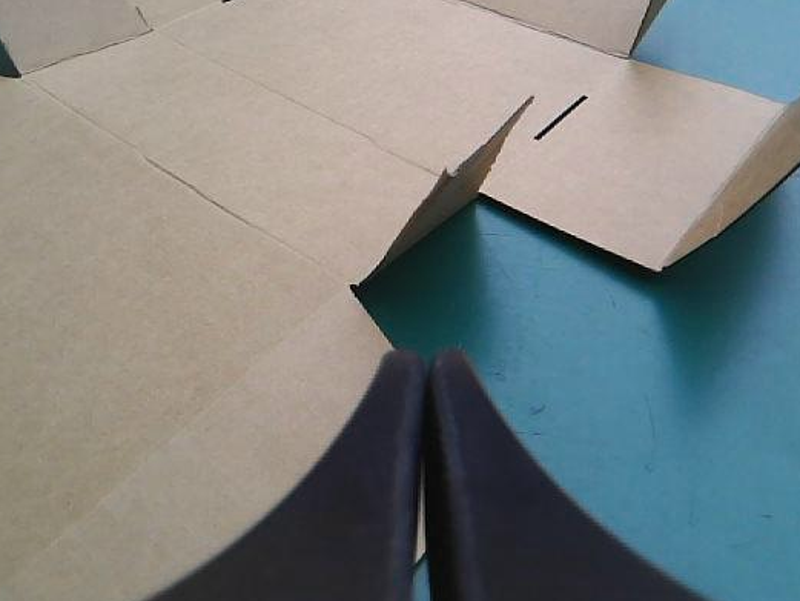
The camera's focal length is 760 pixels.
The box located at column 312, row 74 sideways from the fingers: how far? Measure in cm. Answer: 7.0 cm to the left, more or less.
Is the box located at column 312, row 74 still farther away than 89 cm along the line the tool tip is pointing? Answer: no
